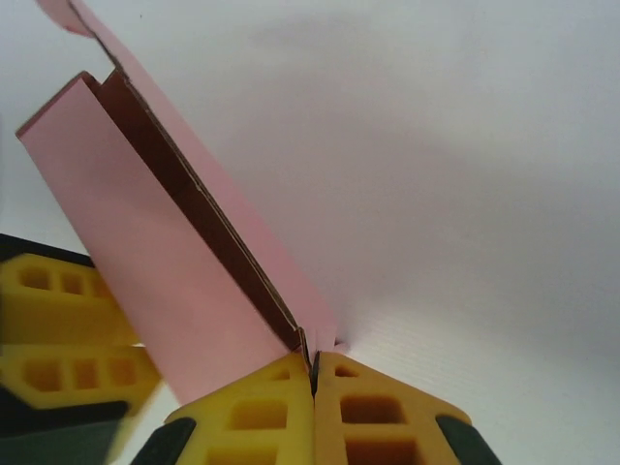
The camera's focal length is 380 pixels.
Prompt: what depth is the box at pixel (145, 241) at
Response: 0.120 m

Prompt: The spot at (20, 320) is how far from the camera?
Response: 0.107 m

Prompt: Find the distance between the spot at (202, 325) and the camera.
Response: 0.114 m

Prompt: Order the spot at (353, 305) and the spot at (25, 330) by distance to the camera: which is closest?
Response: the spot at (25, 330)

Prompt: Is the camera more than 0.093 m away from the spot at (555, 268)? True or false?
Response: true

